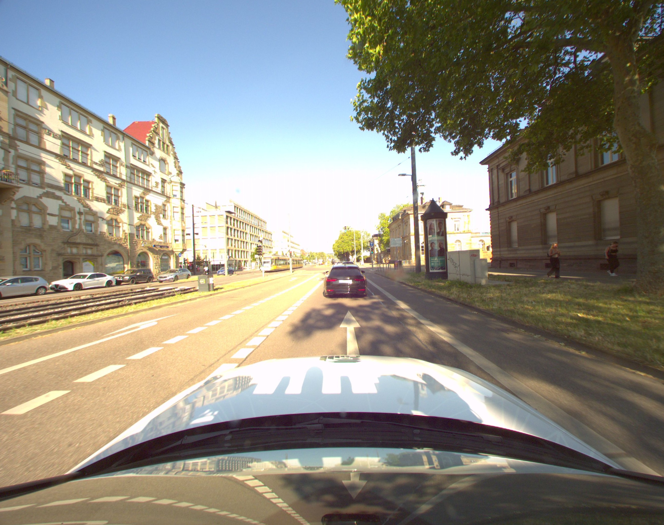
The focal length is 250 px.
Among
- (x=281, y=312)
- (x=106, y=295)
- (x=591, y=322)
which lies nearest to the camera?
(x=591, y=322)

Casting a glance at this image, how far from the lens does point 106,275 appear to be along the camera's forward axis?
23673 millimetres

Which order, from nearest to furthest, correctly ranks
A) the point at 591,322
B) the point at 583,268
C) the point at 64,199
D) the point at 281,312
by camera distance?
the point at 591,322
the point at 281,312
the point at 583,268
the point at 64,199

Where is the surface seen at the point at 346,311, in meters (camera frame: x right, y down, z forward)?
(0.30, 1.50, 7.44)

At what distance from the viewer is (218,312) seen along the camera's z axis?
772 centimetres

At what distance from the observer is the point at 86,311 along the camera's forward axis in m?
9.03

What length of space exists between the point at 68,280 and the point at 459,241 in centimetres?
5531

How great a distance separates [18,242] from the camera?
2045 centimetres

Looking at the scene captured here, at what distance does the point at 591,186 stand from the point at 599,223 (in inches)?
79.5

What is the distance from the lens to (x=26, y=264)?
2131 centimetres

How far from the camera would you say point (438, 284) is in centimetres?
1220

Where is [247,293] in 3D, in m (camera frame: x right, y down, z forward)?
(-4.43, 1.60, 12.34)

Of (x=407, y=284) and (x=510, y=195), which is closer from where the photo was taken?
(x=407, y=284)

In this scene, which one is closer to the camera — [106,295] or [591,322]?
[591,322]

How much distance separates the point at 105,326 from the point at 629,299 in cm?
1315

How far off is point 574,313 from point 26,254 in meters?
35.2

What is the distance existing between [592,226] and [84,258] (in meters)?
42.0

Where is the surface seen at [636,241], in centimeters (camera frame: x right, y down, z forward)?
(815, -53, 675)

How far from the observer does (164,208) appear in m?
38.0

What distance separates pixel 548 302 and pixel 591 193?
11632mm

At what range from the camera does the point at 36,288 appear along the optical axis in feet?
58.8

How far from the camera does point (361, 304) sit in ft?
28.4

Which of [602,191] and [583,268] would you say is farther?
[583,268]
